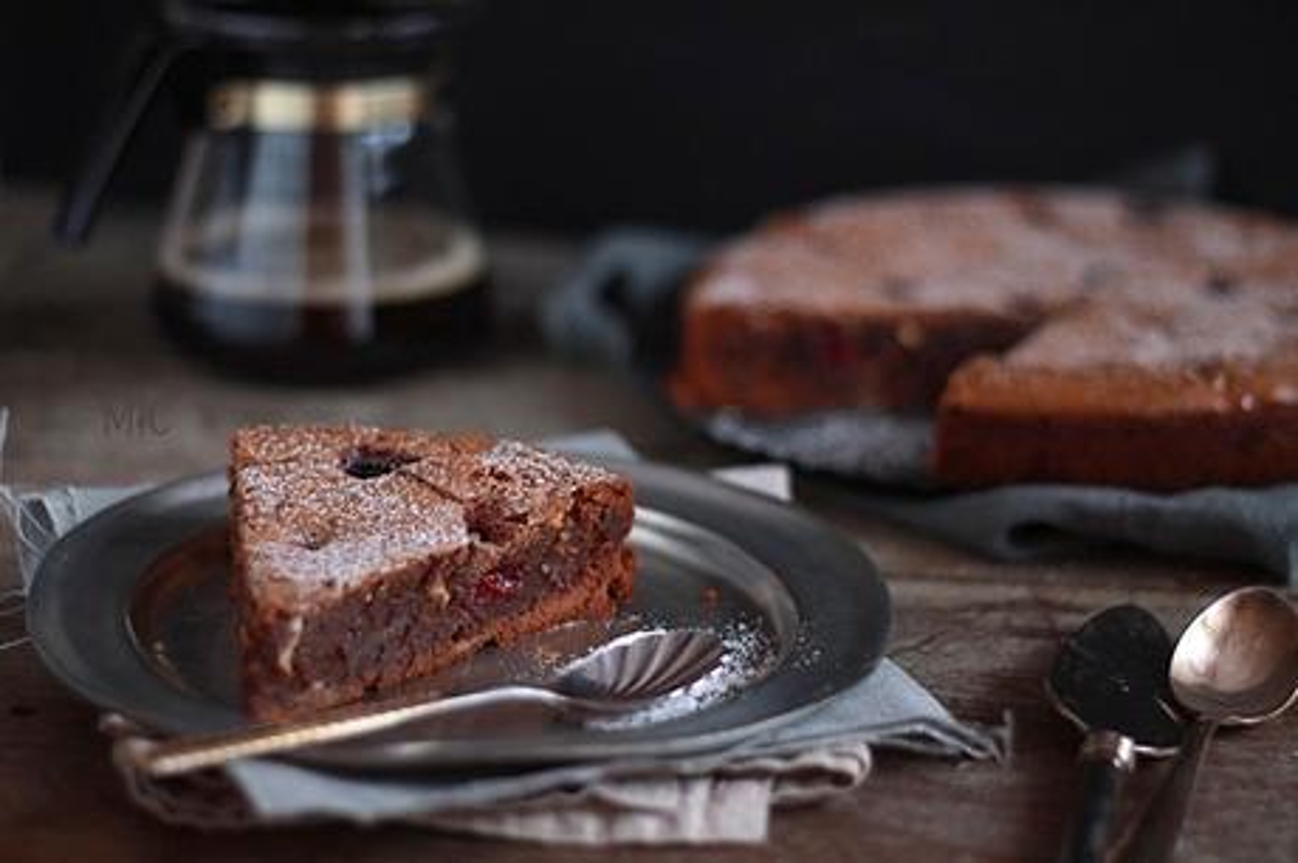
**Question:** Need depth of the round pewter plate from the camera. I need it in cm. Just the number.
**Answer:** 83.9

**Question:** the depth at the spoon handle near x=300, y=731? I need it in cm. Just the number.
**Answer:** 70.5

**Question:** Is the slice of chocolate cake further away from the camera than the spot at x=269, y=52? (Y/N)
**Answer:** N.

